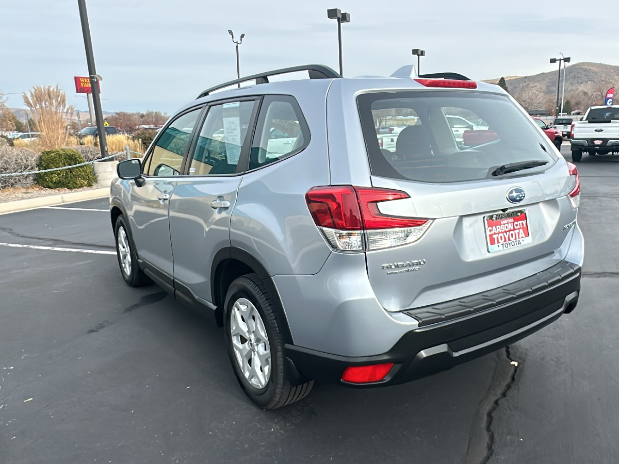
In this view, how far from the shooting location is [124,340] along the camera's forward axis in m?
4.18

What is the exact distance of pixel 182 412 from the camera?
10.1 feet

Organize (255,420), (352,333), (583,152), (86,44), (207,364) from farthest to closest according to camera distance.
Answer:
(583,152)
(86,44)
(207,364)
(255,420)
(352,333)

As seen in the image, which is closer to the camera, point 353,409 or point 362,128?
point 362,128

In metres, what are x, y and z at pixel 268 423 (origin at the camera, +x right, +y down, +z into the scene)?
(-0.22, 1.04, 2.90)

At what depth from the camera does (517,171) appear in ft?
9.10

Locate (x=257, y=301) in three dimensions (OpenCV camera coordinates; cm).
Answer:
(-27, 36, 277)

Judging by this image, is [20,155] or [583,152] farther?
[583,152]

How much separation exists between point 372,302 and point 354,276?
0.14m

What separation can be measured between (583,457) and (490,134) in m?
1.74

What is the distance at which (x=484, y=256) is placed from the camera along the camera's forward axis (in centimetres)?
258

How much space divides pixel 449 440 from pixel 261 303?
3.84 feet

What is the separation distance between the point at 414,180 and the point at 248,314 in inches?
47.7

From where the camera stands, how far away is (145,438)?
284 centimetres

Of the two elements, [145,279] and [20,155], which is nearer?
[145,279]

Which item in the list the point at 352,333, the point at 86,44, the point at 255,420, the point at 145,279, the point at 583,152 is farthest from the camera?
the point at 583,152

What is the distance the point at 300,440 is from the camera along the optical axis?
8.95 ft

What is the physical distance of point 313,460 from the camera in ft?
8.41

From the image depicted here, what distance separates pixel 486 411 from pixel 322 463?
0.98 metres

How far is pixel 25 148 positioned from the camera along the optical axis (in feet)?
50.1

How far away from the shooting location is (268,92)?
3.12 meters

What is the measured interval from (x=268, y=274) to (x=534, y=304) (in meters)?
1.39

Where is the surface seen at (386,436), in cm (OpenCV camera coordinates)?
(40, 105, 271)
